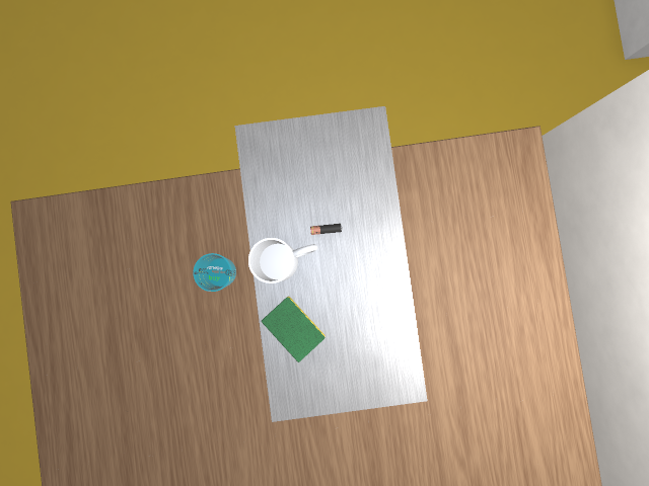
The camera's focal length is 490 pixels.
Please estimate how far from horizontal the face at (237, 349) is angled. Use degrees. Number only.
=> 0
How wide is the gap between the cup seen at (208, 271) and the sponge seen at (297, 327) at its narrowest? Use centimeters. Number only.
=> 7.6
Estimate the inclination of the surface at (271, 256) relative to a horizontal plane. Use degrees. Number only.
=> 0
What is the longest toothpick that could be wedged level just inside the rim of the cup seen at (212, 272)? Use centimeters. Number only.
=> 5.4
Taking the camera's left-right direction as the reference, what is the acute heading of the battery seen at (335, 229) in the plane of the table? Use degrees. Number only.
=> 6
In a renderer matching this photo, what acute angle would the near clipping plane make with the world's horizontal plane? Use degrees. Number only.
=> 3
